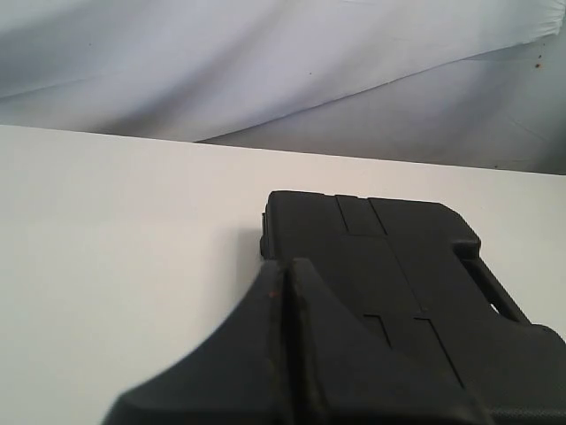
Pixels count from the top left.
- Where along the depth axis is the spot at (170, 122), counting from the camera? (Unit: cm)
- Depth: 91.6 centimeters.
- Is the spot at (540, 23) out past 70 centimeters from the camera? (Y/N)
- Y
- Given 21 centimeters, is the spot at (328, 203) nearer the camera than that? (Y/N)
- N
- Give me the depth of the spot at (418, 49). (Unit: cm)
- It's roughly 91.7 centimeters from the lens.
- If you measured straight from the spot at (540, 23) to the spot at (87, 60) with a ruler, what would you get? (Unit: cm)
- The distance is about 92.1 centimeters.
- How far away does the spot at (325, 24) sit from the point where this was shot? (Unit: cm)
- I'd say 86.0 centimeters.
